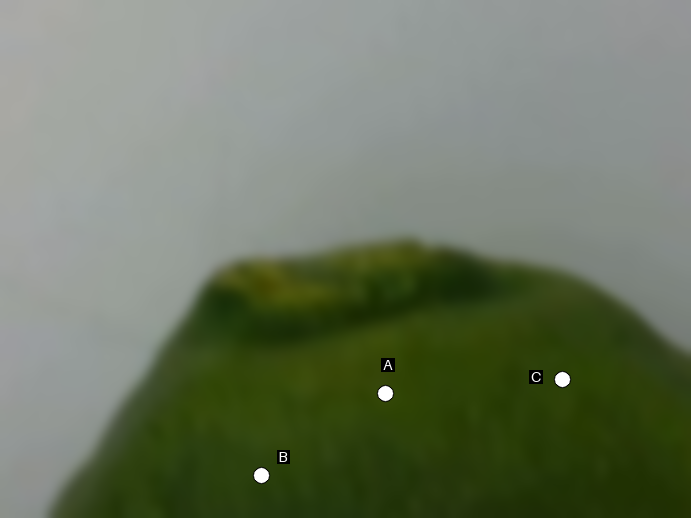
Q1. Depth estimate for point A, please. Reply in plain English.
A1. Measured from the camera, point A is 8.2 cm away.

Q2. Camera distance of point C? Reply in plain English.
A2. Point C lies at roughly 8.2 cm from the camera.

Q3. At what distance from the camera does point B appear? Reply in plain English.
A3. The camera is separated from point B by 8.0 cm.

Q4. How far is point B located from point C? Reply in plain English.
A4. The direct distance between point B and point C works out to 2.0 cm.

